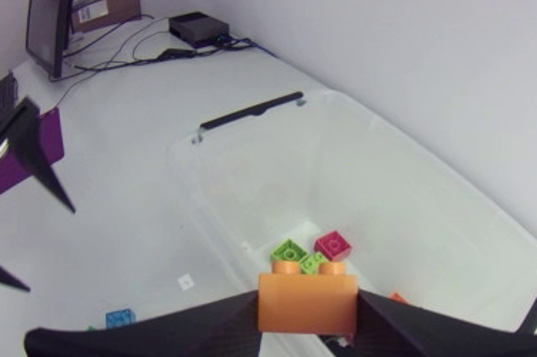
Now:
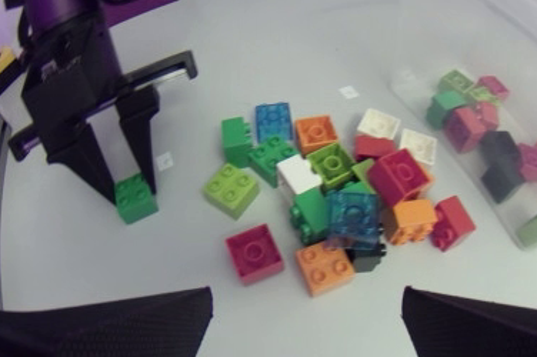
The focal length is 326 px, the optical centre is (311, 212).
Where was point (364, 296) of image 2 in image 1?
out of view
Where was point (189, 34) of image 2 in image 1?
[65, 211]
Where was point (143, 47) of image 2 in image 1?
[32, 224]
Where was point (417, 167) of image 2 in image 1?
out of view
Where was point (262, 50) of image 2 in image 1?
[119, 235]
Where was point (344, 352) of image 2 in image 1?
out of view
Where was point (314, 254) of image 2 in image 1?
out of view
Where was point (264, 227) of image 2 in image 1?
out of view
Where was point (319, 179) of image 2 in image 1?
out of view
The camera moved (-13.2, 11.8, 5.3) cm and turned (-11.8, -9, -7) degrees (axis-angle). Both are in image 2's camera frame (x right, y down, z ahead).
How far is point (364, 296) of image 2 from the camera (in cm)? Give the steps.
Match in image 1: out of view, so can't triangulate
Estimated depth ~ 22.7 cm
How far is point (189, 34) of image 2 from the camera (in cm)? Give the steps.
Match in image 1: (65, 211)
Lens distortion: too large to triangulate
Estimated depth ~ 38.3 cm
